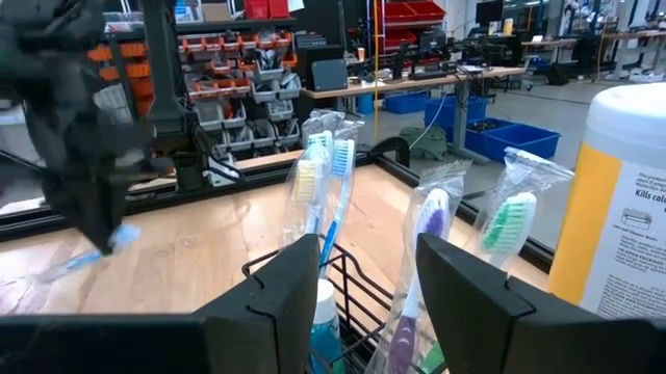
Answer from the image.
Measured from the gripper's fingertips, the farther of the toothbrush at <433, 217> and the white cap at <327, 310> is the white cap.
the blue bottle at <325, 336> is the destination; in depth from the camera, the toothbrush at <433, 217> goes farther
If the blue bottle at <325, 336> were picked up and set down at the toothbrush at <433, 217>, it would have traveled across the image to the right.
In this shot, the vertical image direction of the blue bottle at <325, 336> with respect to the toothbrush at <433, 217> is down.
